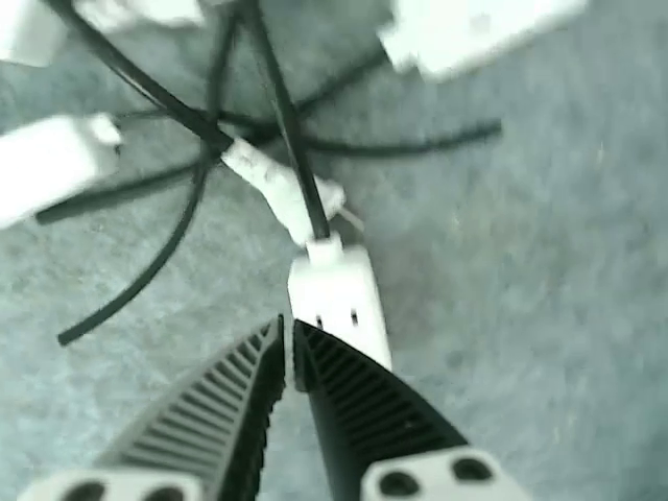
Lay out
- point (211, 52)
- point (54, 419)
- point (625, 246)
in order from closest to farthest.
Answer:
1. point (211, 52)
2. point (625, 246)
3. point (54, 419)

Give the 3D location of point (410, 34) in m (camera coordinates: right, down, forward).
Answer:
(0.023, -0.063, 0.138)

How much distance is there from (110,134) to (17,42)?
3.4 cm

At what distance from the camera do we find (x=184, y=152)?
6.43 inches

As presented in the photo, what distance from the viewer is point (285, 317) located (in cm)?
18.3

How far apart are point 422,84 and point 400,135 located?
18 millimetres

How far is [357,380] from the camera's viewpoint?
10.2cm

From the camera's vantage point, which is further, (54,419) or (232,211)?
(54,419)

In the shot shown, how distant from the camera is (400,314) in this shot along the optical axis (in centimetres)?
18.2

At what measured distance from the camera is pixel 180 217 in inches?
6.70

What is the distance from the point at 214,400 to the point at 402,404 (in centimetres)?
3.7

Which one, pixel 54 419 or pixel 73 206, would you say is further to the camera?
pixel 54 419

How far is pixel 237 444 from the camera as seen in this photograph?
83mm

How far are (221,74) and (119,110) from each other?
3.7 cm

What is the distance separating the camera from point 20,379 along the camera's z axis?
19.0 centimetres

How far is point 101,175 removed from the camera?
14.7cm

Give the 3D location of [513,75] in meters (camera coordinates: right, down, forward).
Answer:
(0.060, -0.058, 0.157)

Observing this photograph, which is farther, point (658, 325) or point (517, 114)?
point (658, 325)

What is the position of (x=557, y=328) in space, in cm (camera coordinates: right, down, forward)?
(8.8, 3.0, 18.5)

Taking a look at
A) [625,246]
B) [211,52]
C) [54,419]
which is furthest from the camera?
[54,419]

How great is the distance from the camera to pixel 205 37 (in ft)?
0.50

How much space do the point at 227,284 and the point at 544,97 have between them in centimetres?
13.0
